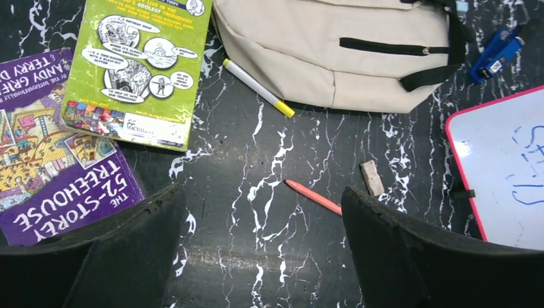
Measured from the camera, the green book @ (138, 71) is 313 mm away.
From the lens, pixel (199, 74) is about 342 mm away.
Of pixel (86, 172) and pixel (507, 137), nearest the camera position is pixel (86, 172).
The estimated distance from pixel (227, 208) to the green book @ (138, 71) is 200 mm.
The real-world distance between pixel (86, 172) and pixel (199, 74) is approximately 171 mm.
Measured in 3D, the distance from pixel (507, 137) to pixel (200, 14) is 500 mm.
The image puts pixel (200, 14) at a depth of 344 mm.
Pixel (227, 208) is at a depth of 372 mm.
